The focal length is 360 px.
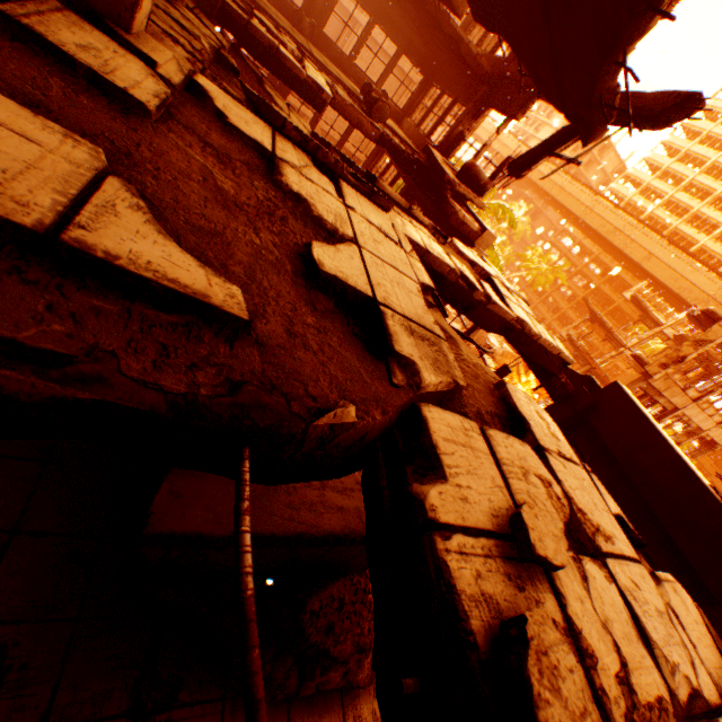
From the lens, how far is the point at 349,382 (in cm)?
135

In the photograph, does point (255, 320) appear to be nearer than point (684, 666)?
Yes

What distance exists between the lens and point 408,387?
1559mm

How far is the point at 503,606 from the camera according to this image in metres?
1.05

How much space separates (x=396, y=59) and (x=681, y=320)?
3111 cm

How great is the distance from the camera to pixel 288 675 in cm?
272

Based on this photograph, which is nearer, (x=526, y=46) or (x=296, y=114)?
(x=526, y=46)

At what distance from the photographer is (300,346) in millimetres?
1297

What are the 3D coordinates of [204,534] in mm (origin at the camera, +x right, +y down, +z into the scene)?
(-1098, 1217, 2537)

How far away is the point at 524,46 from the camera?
203 inches

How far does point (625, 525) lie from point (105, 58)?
3.67m

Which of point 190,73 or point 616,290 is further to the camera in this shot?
point 616,290

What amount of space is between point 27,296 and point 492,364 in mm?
34298

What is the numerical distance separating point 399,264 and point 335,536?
200 cm

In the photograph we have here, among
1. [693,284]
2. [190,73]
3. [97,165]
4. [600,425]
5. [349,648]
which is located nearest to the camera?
[97,165]

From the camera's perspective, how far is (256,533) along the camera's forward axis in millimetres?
2582

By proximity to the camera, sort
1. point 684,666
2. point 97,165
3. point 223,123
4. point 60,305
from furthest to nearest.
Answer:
1. point 223,123
2. point 684,666
3. point 97,165
4. point 60,305

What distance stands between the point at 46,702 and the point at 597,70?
286 inches

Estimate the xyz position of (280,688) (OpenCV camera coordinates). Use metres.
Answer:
(-0.61, 2.48, 2.73)

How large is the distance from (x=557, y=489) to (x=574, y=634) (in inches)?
29.6

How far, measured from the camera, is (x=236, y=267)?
1.30 meters

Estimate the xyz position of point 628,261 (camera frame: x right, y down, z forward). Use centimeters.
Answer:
(3377, -1258, 4550)

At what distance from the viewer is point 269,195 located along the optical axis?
193cm
